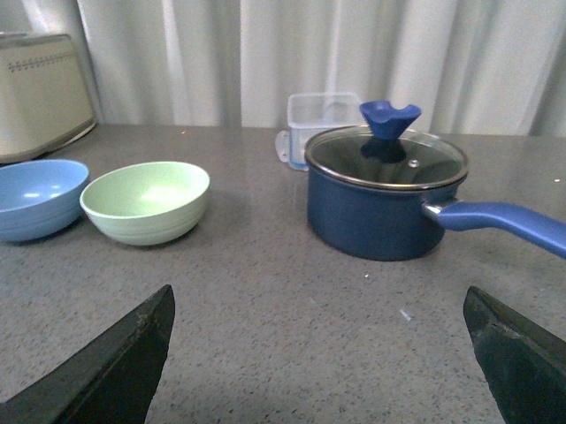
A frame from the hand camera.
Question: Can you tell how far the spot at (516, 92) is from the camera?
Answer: Around 66.4 cm.

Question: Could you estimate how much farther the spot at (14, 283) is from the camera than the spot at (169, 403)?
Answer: Around 8.8 cm, I think.

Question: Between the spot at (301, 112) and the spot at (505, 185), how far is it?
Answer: Looks like 36.6 cm.

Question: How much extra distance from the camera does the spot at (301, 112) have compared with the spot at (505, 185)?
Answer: Around 18.7 cm deeper.

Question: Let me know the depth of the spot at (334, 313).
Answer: Close to 27.5 cm.

